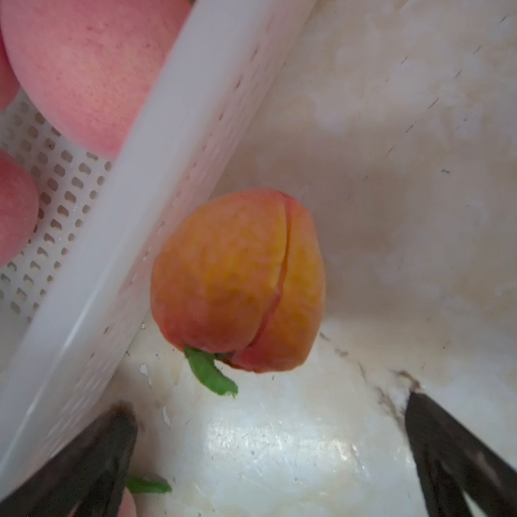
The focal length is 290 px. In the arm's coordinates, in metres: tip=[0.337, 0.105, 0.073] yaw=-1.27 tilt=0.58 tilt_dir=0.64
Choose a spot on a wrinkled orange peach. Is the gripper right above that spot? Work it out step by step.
Wrinkled orange peach: pixel (237, 289)
Spot straight below the gripper: (296, 361)
Offset right in the picture: about -0.011 m
Offset up in the picture: about 0.038 m
Picture right, in the arm's axes = (cos(yaw), sin(yaw)) = (cos(-1.27), sin(-1.27)) = (0.296, -0.955)
Picture up, in the arm's axes = (-sin(yaw), cos(yaw)) = (0.955, 0.296)
Move = offset right * picture right + offset up * picture up = -0.011 * (0.296, -0.955) + 0.038 * (0.955, 0.296) = (0.033, 0.022) m
Target = tip + move = (0.337, 0.105) + (0.033, 0.022) = (0.370, 0.127) m
Distance to move = sqrt(0.033^2 + 0.022^2) = 0.040 m
Lined up (within 0.02 m)? 0.040 >= 0.02, so no
